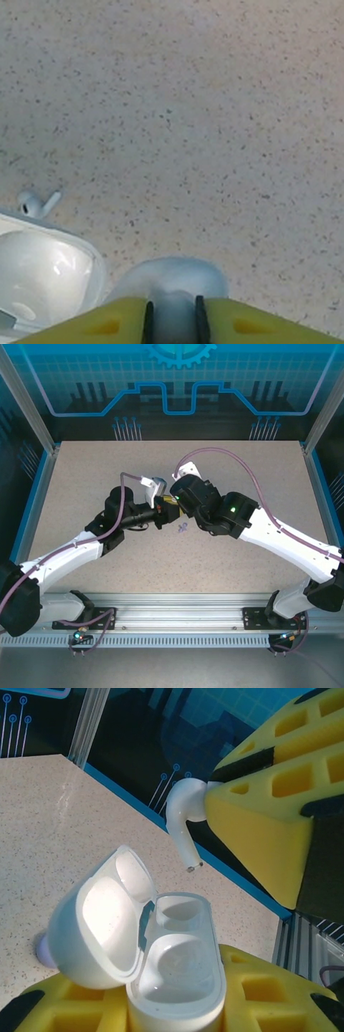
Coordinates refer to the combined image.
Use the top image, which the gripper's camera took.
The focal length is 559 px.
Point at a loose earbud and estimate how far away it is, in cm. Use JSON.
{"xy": [36, 204], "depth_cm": 39.4}
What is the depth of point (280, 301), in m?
0.431
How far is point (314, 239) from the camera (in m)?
0.466
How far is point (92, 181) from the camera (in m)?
0.427
